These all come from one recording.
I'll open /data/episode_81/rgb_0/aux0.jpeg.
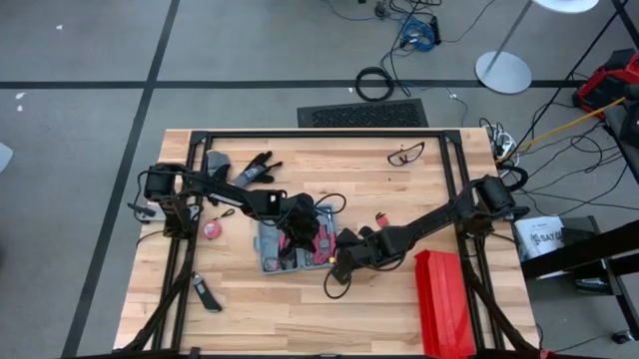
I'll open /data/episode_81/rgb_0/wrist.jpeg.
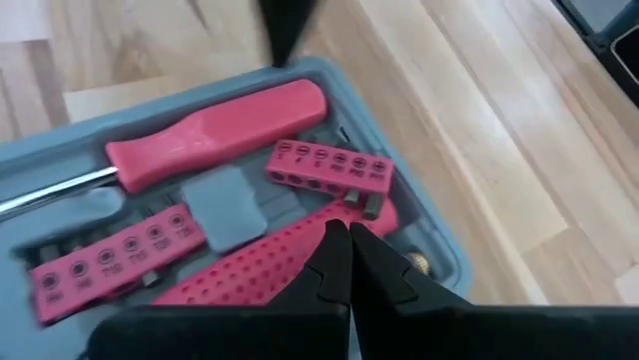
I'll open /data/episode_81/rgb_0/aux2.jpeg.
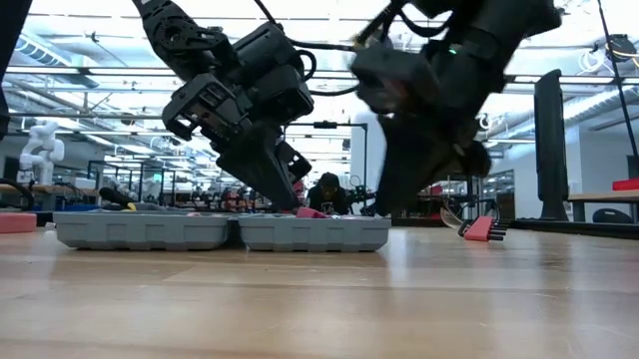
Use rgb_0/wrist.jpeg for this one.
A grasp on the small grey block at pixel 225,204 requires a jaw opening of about 0.9 in.
